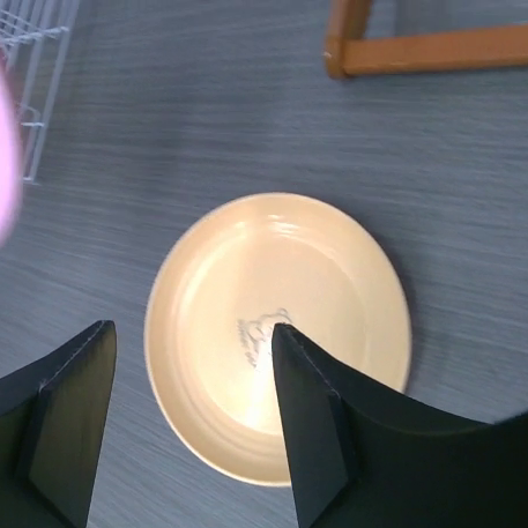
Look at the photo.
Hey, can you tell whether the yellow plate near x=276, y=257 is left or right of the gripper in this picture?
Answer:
Right
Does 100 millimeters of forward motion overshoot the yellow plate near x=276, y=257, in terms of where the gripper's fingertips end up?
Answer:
No
